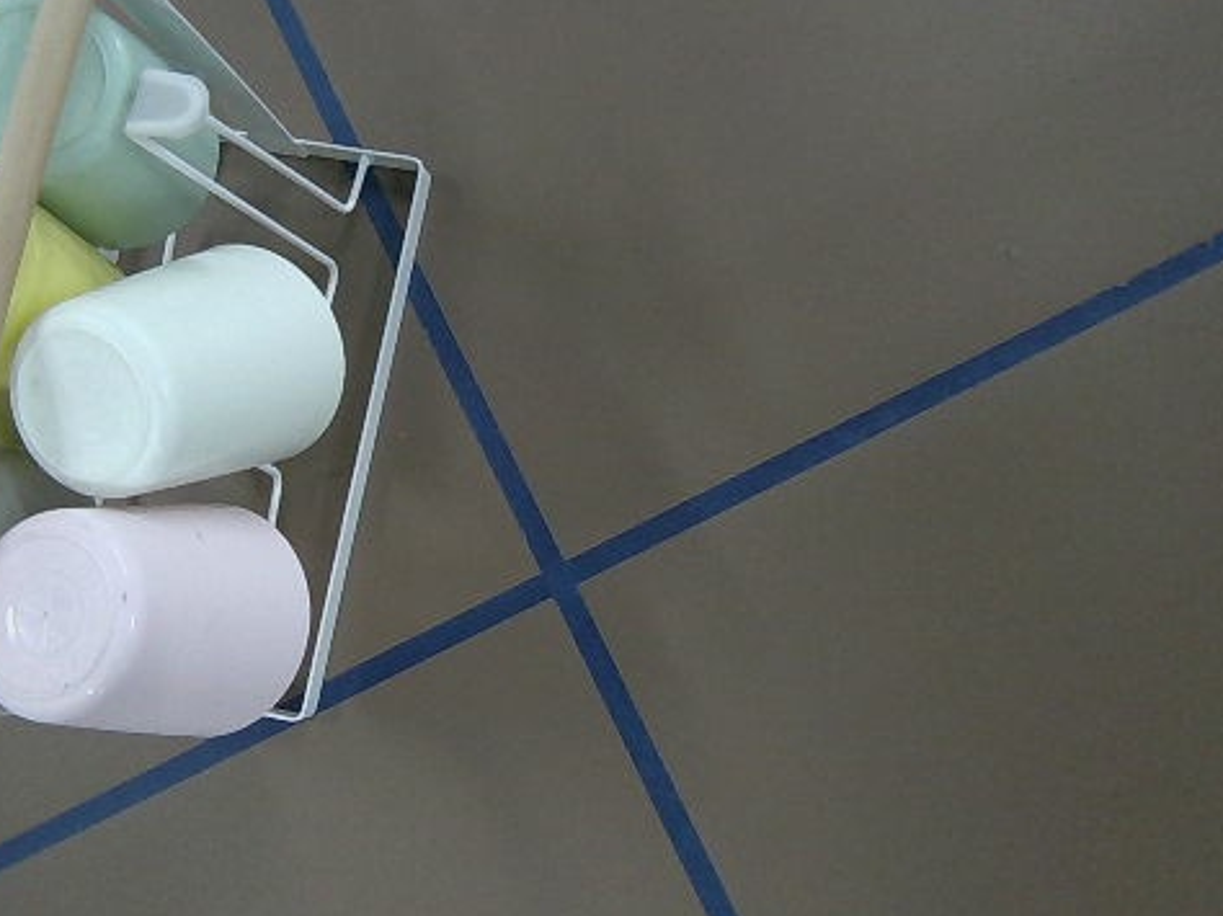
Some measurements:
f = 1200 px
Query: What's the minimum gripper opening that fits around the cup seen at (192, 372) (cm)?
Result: ~6.3 centimeters
